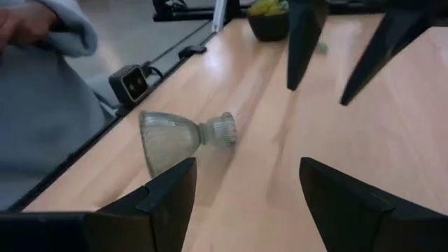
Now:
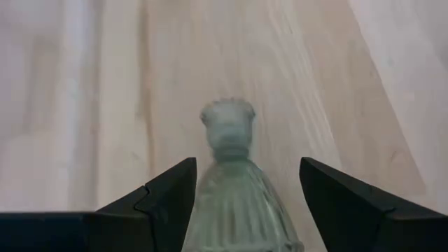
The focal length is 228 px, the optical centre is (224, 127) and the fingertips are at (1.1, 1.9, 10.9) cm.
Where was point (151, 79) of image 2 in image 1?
[292, 122]
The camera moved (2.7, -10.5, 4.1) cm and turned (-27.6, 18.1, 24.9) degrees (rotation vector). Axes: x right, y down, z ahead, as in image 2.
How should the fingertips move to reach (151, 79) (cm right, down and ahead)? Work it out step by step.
Match in image 1: (292, 122)
Lens distortion: small
Without the rotation = (292, 122) rotated by (27.6, -18.1, -24.9) degrees = (188, -10)
Parallax in y = -10 − 79 = -89 px
Pixels from centre = -10 − 127 = -137 px
Depth = (focal length × move down − pixels from centre × move ahead) ÷ parallax = (228 × (-10.5) − (-137) × 4.1) ÷ (-89) = (-2394 − (-561.7)) ÷ (-89) = -1832.3 ÷ (-89) = 20.6 cm
Right of the camera = (x − centre x) × depth ÷ focal length = (151 − 224) × 20.6 ÷ 228 = -6.6 cm
Down from the camera = (y − centre y) × depth ÷ focal length = (79 − 127) × 20.6 ÷ 228 = -4.3 cm
From the fingertips = (right, down, depth) − fingertips = (-6.6, -4.3, 20.6) − (1.1, 1.9, 10.9) = (-7.7, -6.2, 9.7) cm
Between the fingers? no
